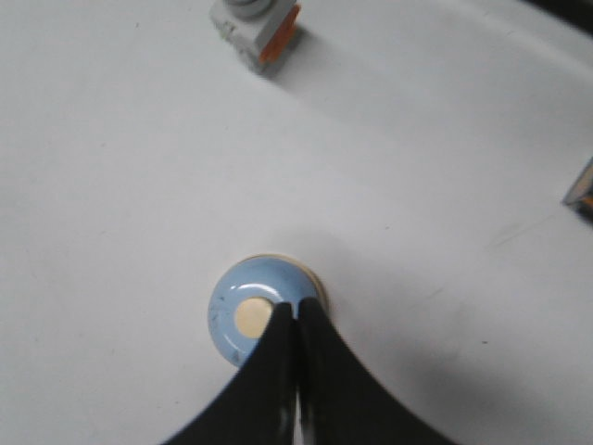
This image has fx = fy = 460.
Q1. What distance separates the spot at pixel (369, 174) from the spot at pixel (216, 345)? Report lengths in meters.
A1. around 0.125 meters

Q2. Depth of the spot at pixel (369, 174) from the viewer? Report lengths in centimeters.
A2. around 26.2 centimeters

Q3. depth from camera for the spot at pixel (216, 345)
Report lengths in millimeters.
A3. around 227 millimeters

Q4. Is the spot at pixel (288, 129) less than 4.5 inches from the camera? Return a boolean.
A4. false

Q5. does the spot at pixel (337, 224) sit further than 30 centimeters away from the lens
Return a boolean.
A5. false

